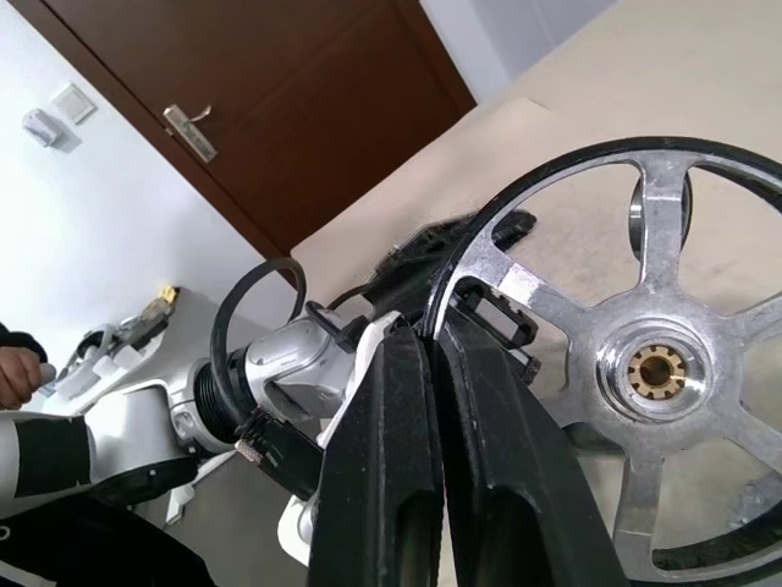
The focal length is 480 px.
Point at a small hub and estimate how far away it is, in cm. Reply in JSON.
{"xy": [657, 367], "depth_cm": 9.5}
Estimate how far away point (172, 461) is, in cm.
28.5
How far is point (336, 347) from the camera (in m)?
0.262
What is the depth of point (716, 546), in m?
0.097
